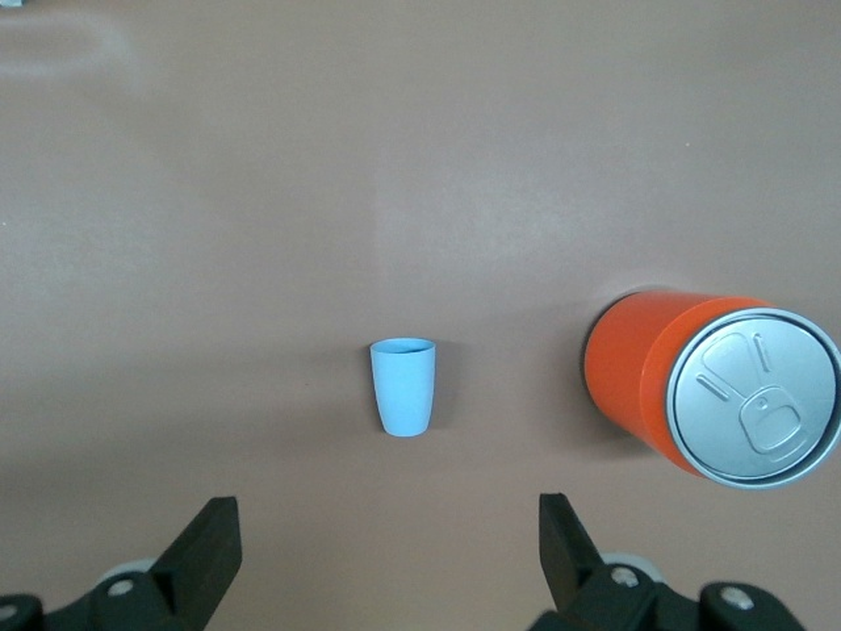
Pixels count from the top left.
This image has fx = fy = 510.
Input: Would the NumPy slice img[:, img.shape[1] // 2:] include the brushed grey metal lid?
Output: yes
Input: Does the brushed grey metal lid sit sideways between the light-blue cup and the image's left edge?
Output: no
